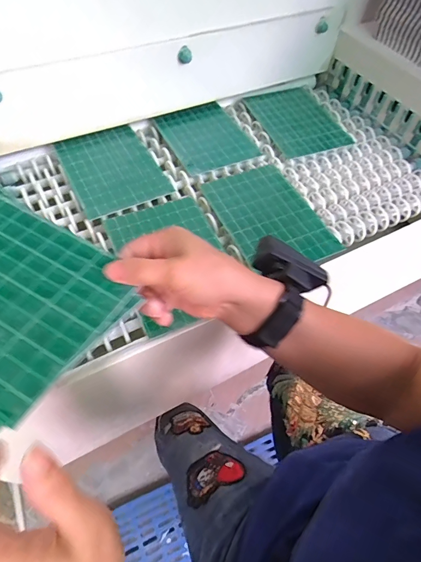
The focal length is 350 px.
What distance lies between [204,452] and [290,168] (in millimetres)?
516

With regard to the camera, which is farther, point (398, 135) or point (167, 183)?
point (398, 135)

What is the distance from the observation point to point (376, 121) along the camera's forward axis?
28.11 inches

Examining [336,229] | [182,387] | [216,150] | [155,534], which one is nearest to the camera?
[336,229]

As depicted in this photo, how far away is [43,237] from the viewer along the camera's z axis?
30.3cm

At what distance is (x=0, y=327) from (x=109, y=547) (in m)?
0.160

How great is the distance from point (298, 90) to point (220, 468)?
758mm

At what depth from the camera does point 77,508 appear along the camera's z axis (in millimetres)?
195

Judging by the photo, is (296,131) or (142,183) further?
(296,131)

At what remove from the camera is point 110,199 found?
0.543 m

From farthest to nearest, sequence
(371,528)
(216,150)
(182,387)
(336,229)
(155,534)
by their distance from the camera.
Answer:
1. (155,534)
2. (182,387)
3. (216,150)
4. (336,229)
5. (371,528)

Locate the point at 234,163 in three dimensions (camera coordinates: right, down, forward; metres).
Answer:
(0.042, -0.203, 0.611)

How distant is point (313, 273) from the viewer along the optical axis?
0.329 metres

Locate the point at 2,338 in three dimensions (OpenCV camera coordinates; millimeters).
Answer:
(-147, 40, 250)

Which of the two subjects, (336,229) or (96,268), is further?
(336,229)

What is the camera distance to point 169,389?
0.700 m

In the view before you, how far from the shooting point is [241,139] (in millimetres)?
635

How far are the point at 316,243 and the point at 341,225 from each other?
71 millimetres

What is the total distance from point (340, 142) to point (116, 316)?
56.9cm

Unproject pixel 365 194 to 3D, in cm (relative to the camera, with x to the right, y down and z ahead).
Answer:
(26.1, -14.5, 59.6)

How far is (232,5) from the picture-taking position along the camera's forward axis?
40.59 inches

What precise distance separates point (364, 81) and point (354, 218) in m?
0.370

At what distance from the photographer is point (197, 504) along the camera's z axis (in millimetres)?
533
